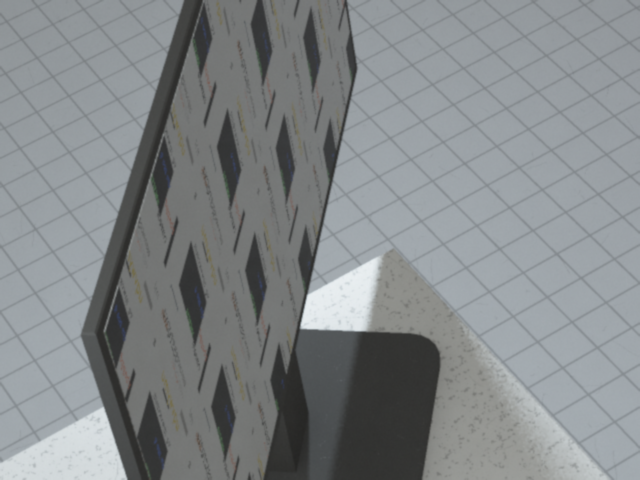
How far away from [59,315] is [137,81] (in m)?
0.423

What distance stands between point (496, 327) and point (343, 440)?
99.9 cm

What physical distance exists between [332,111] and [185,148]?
1.332ft

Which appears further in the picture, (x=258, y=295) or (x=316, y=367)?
(x=316, y=367)

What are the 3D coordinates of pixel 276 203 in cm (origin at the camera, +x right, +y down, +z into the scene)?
(-2.9, -2.4, 140.6)

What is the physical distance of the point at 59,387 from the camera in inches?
100.74

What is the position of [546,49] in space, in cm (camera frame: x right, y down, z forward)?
(30.3, -25.5, 285.5)

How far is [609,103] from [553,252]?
10.59 inches

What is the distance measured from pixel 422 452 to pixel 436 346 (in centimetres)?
10.1

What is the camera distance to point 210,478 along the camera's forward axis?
1260 millimetres

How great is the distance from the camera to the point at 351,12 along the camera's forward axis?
9.705ft

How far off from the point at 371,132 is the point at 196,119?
62.78 inches

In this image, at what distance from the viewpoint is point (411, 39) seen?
2904 mm

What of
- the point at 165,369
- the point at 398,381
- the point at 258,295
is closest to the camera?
the point at 165,369

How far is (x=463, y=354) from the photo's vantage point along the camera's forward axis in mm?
1609

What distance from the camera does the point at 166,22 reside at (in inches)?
117.89

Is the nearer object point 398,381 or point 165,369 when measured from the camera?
point 165,369

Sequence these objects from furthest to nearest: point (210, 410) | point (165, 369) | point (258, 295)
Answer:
point (258, 295)
point (210, 410)
point (165, 369)

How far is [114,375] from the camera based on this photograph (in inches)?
42.02

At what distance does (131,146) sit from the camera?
2.830 meters

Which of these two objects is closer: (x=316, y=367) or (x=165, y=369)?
(x=165, y=369)

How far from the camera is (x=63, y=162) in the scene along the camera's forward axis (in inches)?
111.26

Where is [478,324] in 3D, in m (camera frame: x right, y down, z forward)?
(0.189, 0.101, 2.542)
